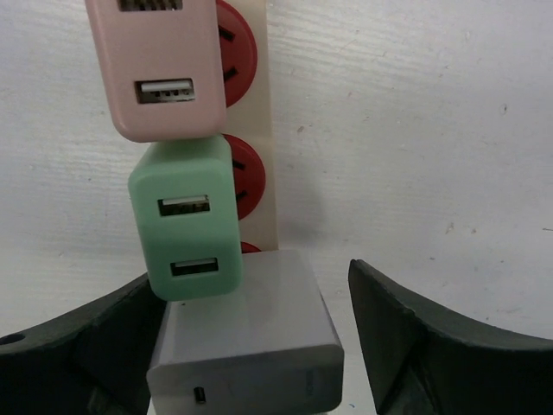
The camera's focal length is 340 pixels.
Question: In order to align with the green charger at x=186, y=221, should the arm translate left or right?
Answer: Left, I think.

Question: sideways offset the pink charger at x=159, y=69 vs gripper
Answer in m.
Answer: It's 0.019 m to the left.

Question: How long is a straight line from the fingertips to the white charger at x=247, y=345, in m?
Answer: Distance is 0.055 m.

